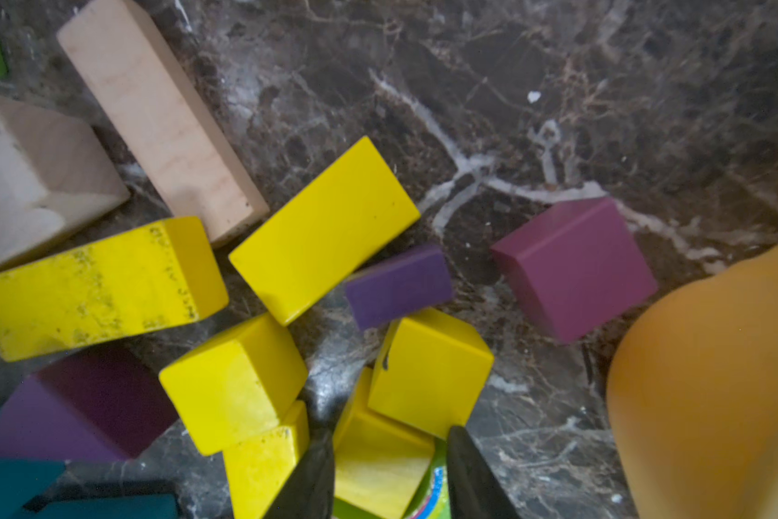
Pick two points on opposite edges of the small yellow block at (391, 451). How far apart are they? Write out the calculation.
True size ≈ 3.1 cm
Edges: (337, 426), (427, 469)
Apparent size = √((427 − 337)² + (469 − 426)²) = 100 px
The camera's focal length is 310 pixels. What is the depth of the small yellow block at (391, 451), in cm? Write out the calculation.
Distance from the camera = focal length × true size ÷ apparent size = 310 × 3.1 ÷ 100 = 9.6 cm
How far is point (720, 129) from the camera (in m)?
0.11
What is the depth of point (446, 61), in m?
0.11
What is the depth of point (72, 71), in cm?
11.1
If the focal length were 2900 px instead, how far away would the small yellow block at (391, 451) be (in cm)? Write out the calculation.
Distance from the camera = focal length × true size ÷ apparent size = 2900 × 3.1 ÷ 100 = 89.9 cm
